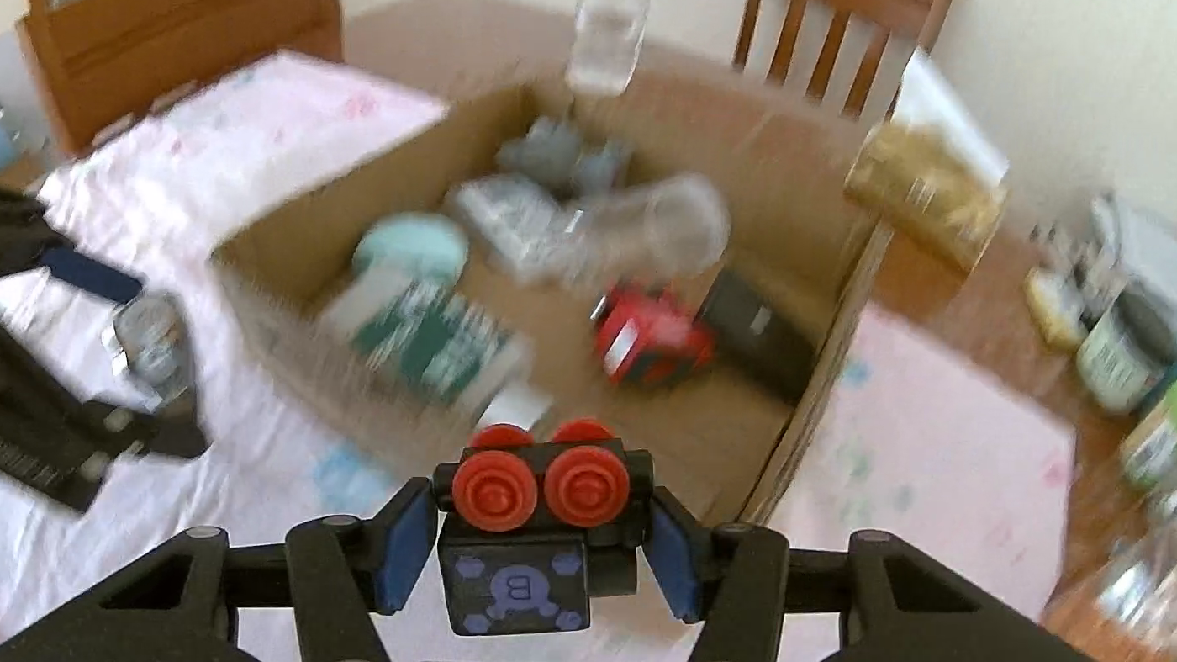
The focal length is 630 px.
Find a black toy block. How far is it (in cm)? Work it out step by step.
Location: (519, 585)
Edge pixels: (442, 580), (588, 574)
Apparent size = √((588 - 442)² + (580 - 574)²) = 146 px
Physical size ≈ 3.0 cm
Depth = focal length × physical size / apparent size = 630 × 3.0 / 146 = 12.9 cm
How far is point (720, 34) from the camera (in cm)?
116.4
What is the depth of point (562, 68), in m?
0.566
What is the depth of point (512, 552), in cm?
11.9
